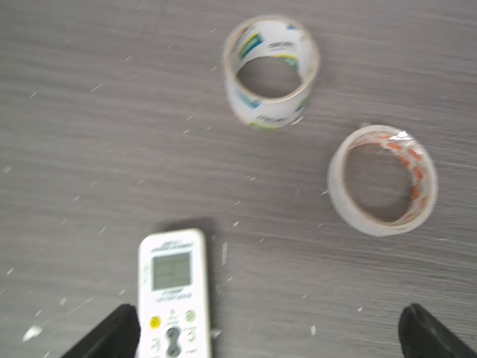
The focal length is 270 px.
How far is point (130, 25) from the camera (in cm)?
29.8
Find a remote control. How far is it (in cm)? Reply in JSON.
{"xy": [175, 354], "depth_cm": 19.5}
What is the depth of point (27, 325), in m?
0.212
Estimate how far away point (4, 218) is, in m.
0.234
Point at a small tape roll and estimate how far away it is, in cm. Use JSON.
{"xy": [385, 136], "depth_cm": 25.5}
